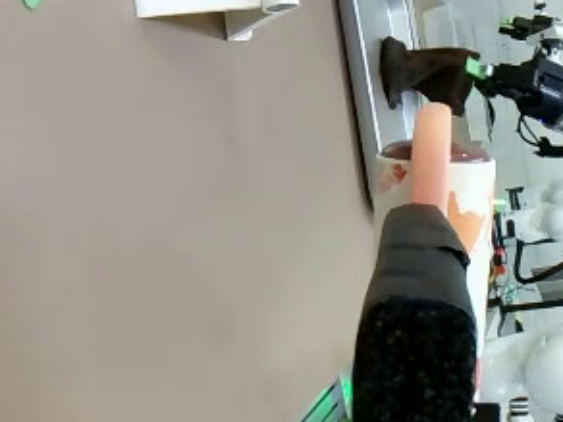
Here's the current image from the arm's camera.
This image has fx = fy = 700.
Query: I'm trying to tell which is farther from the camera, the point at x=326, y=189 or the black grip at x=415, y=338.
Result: That's the point at x=326, y=189.
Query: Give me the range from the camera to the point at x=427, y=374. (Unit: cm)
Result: Roughly 10.1 cm.
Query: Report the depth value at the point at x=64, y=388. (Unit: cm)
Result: 34.5 cm or so.
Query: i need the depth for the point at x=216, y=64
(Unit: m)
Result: Maybe 0.545 m.
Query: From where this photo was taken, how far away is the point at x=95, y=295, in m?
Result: Roughly 0.380 m.
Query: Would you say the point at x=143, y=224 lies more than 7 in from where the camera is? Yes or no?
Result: Yes.
